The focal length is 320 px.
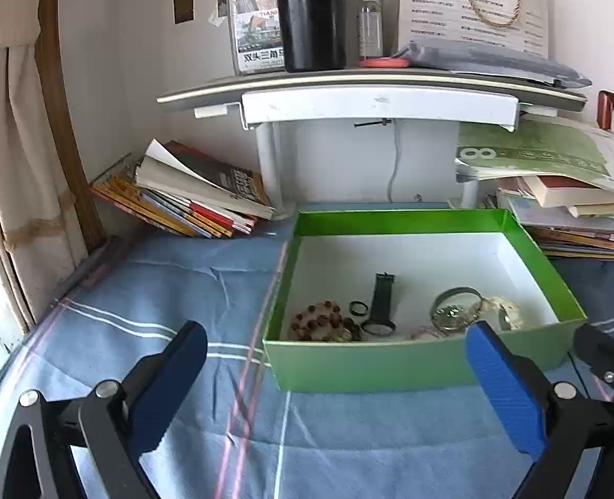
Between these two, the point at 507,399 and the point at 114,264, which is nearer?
the point at 507,399

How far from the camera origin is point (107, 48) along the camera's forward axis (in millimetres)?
434

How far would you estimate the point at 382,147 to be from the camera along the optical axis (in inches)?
21.26

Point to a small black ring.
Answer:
[360, 307]

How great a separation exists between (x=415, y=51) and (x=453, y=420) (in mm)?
343

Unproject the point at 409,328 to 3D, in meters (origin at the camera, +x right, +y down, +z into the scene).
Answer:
(0.105, 0.083, 0.312)

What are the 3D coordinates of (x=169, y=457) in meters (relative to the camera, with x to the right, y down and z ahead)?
(-0.120, 0.176, 0.211)

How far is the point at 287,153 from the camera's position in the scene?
1.866 ft

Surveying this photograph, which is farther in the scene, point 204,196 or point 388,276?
point 204,196

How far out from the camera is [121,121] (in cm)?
52.4

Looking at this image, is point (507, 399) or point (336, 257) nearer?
point (507, 399)

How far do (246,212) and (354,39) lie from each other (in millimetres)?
291

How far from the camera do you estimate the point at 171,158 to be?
40.1 centimetres

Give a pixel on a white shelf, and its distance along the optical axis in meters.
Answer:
(376, 96), 0.236 meters

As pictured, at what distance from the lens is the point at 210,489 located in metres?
0.19

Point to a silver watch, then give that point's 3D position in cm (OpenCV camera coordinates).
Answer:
(453,310), at (15.6, 6.7, 31.4)

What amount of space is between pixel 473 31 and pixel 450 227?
0.900ft

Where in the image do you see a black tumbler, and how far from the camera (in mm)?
(309, 0), 236 mm

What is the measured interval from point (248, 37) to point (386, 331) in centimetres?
37.9

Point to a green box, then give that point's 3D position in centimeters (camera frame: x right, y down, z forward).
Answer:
(402, 366), at (7.3, 9.2, 23.0)

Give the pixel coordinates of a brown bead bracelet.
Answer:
[322,318]

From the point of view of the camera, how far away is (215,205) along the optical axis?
45.2cm

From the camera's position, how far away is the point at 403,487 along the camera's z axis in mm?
181
